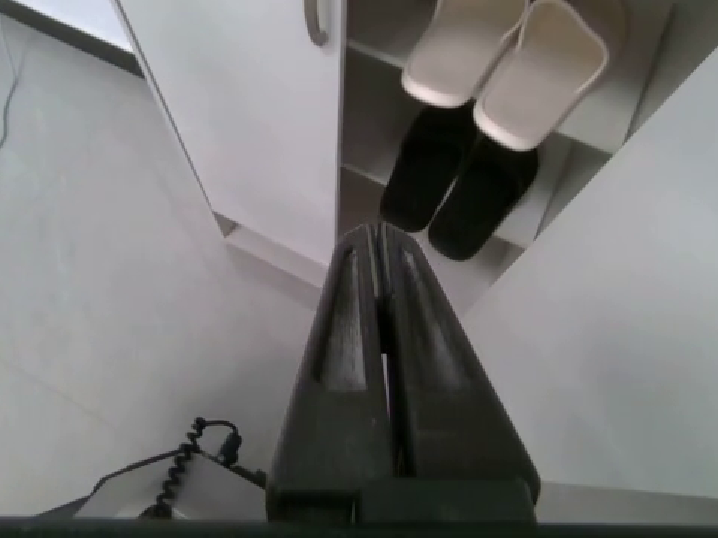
Q1. how far away is point 86,320 from the floor @ 44,284
A1. about 127 millimetres

Q2. From the viewpoint of this shot, is point 29,260 under 430 millimetres away?
A2. nope

Q3. depth check: point 24,90 vs the floor @ 44,284, which is farther
A3. point 24,90

Q4. please estimate depth for point 195,274
A4. about 965 millimetres

Q5. Say whether point 184,308 is located less than 2000 millimetres from the camera that shot this.
A5. yep

Q6. Estimate the real-world distance between point 171,254 and point 27,266.
A6. about 304 millimetres

Q7. Is point 171,254 more distant from the camera than 2000 millimetres?
A7. nope

Q8. Give me the direct distance from point 195,274 to point 24,90.
A8. about 663 millimetres

